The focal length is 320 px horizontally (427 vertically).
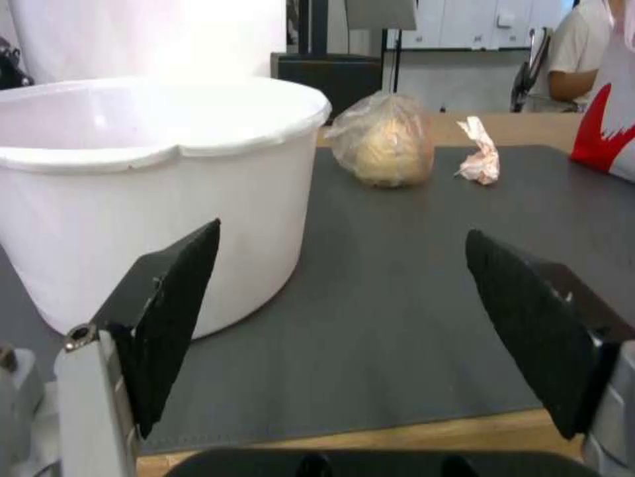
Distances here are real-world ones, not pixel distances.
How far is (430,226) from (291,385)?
198mm

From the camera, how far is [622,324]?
75 millimetres

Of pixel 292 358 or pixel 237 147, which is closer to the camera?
pixel 237 147

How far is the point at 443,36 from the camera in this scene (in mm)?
2613

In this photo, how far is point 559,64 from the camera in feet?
5.67

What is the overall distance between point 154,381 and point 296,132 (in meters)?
0.12

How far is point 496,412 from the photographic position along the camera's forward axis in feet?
0.53

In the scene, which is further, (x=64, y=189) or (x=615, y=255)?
(x=615, y=255)

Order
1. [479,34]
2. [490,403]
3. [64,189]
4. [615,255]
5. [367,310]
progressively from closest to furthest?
[64,189] → [490,403] → [367,310] → [615,255] → [479,34]

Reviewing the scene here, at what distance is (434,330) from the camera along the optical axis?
202mm

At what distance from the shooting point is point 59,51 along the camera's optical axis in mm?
683

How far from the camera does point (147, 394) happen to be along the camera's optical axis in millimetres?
82

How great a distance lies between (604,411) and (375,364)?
117 millimetres

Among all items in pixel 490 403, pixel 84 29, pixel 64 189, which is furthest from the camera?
pixel 84 29

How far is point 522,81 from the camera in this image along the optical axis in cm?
203.0

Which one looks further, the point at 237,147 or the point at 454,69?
the point at 454,69

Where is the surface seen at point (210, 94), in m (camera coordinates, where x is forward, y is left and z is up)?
(0.316, 0.105, 0.108)

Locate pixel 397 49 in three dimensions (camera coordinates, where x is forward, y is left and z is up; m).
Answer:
(1.963, -0.498, 0.879)

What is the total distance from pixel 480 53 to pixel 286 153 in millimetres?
3283

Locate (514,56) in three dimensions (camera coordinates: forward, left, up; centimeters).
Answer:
(287.4, -178.7, 124.5)

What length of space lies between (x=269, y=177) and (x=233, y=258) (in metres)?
0.04

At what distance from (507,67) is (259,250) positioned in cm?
345.9

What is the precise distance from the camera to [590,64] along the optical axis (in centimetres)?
170.3
